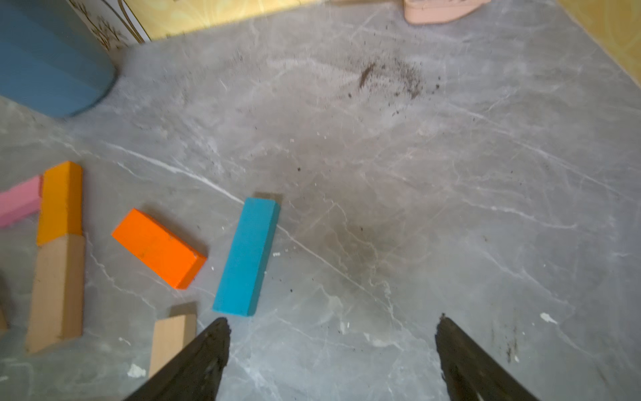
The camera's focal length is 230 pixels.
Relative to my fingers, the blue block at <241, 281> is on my left.
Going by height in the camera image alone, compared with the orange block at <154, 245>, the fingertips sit lower.
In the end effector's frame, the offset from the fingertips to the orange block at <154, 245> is 15.6cm to the left, 3.4cm down and 9.9cm forward.
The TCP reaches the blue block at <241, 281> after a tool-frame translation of 7.0cm to the left, 4.5cm down and 7.1cm forward.
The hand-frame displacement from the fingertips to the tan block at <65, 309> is 21.9cm to the left, 7.0cm down and 6.5cm forward.
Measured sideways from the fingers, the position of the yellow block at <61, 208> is 26.6cm to the left.
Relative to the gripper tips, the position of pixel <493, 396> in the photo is lower.
